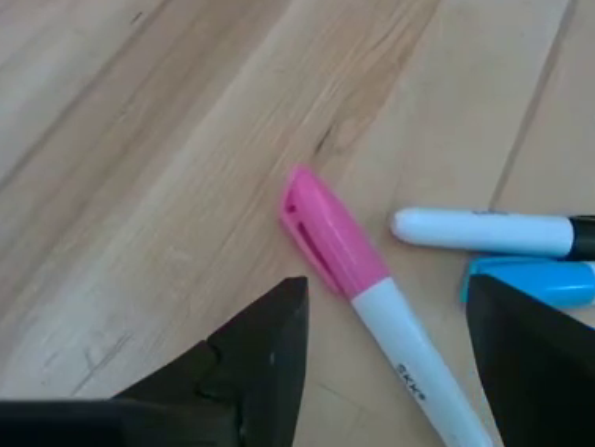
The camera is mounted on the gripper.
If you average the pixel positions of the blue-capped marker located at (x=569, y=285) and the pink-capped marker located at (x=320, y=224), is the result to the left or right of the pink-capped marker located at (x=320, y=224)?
right

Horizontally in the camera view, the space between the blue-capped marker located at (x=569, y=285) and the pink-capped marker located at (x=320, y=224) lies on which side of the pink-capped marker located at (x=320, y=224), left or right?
right

